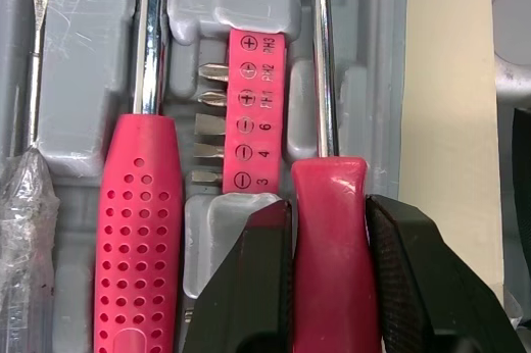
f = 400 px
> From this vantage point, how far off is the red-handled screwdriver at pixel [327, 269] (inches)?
Around 3.3in.
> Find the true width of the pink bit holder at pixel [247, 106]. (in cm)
Close to 1.7cm.
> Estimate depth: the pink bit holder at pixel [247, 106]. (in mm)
Maybe 120mm.
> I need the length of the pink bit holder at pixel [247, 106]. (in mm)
Maybe 49mm.
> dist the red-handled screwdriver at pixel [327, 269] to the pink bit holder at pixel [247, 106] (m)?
The distance is about 0.058m.
